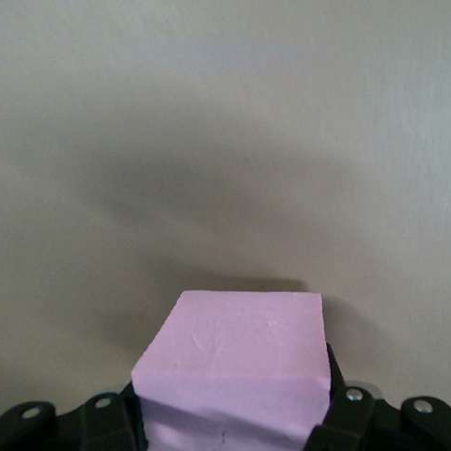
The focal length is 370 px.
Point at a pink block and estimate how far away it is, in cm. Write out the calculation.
Pixel: (232, 376)
Endpoints: (132, 371), (329, 371)
Size in the image = 329 - 132 = 197 px
Physical size ≈ 6.1 cm
Distance from the camera = focal length · physical size / size in the image = 370 · 6.1 / 197 = 11.5 cm
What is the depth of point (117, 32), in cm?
16.8
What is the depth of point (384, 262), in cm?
17.0
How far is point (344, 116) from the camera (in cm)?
16.0
